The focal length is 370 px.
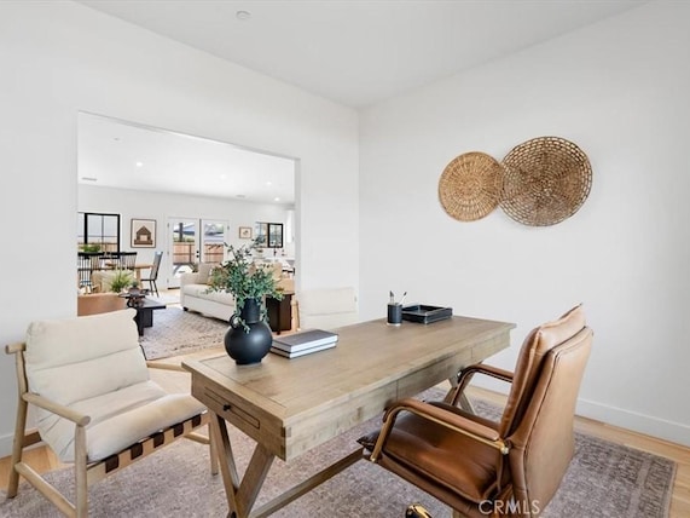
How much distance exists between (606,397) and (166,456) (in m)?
2.89

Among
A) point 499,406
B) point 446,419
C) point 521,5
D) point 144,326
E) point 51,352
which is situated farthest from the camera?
point 144,326

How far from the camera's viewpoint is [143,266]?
838cm

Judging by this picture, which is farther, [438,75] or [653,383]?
[438,75]

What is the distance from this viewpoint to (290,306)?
15.8ft

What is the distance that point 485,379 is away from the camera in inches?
127

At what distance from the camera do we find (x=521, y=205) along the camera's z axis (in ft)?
9.55

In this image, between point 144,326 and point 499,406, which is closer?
point 499,406

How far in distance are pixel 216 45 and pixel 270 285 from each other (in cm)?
228

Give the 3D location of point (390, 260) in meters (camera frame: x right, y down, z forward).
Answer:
(0.48, 0.02, 3.89)

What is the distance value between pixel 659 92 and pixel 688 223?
0.84 meters

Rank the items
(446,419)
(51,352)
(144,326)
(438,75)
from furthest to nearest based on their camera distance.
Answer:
(144,326)
(438,75)
(51,352)
(446,419)

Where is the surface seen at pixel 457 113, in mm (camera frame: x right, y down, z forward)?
(1009, -1308, 3342)

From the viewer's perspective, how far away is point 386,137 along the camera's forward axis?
3.94 meters

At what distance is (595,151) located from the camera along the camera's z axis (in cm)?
260

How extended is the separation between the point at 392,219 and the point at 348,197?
58cm

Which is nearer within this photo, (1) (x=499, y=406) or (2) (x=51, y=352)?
(2) (x=51, y=352)

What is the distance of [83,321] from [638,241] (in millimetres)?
3400

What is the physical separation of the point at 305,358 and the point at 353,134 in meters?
3.19

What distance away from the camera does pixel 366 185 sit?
13.6 ft

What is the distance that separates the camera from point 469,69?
3.26m

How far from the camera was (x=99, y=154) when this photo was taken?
18.9ft

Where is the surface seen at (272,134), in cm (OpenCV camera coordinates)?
(-67, -115, 342)
